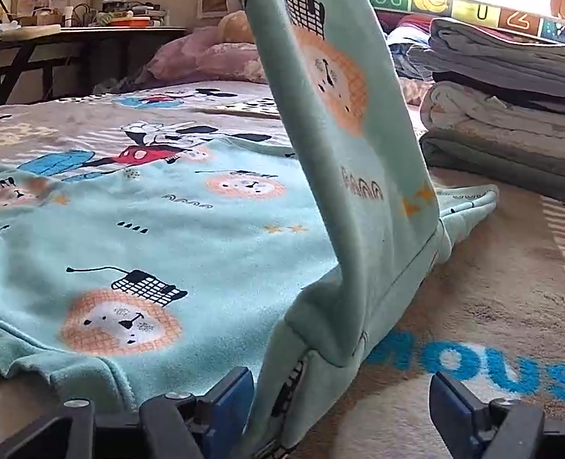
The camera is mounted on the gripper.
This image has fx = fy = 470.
Q: Give the pixel coordinates of the cluttered desk.
A: (96, 34)
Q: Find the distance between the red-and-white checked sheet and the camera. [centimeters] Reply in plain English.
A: I can't find the red-and-white checked sheet in this picture.
